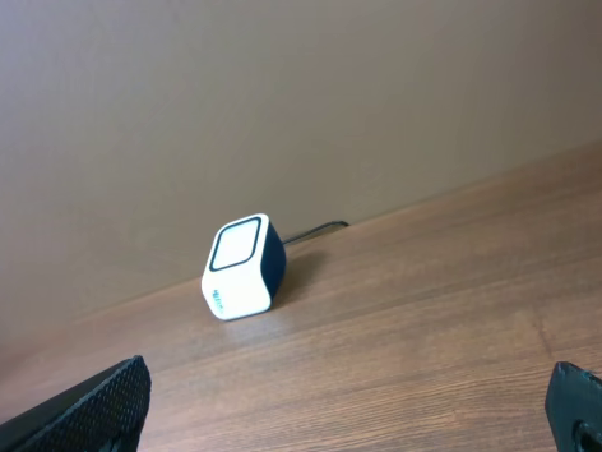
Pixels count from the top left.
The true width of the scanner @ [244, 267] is 11.0 centimeters.
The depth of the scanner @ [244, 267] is 51.0 centimeters.
